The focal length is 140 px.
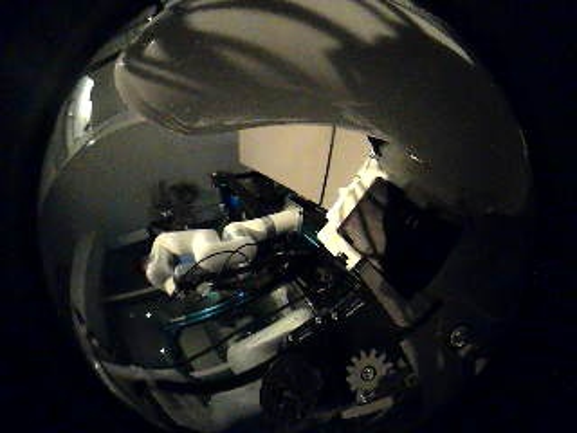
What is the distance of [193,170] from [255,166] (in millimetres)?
1678

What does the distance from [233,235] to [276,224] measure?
0.186 m

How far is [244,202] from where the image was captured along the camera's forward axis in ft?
2.603

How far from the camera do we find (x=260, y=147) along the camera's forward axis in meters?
0.704

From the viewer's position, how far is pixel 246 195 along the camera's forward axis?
2.877 ft

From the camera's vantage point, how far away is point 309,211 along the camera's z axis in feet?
1.884

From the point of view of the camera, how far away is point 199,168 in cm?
185.9

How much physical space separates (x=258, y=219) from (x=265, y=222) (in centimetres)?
3.6

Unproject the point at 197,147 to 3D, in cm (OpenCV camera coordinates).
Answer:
(-130.8, -97.3, 161.7)

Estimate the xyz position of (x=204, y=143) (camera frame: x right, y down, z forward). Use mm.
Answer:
(-1212, -1033, 1652)

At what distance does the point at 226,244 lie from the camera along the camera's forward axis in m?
0.394

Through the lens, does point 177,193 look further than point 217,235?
Yes

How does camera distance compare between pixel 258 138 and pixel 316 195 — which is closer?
pixel 316 195

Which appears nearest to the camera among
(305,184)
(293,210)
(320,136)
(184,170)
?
(320,136)

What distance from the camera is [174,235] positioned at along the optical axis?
1.210 ft

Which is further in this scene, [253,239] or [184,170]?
[184,170]

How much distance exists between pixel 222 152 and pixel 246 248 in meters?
2.052

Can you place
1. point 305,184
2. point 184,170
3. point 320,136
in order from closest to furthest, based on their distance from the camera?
point 320,136 < point 305,184 < point 184,170

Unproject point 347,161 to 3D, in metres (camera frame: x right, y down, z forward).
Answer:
(0.156, -0.137, 0.325)

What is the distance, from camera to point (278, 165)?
592 millimetres

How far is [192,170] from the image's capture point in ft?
5.901

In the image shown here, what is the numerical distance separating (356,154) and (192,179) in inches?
94.07

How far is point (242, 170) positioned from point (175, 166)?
114.7cm
